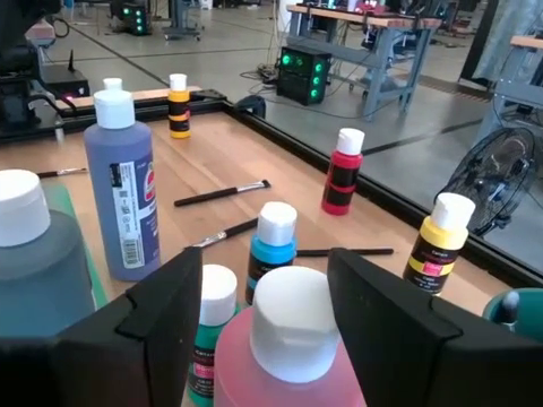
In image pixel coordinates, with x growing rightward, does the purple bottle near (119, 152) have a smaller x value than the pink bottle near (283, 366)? Yes.
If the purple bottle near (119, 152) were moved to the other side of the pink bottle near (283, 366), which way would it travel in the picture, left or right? Right.
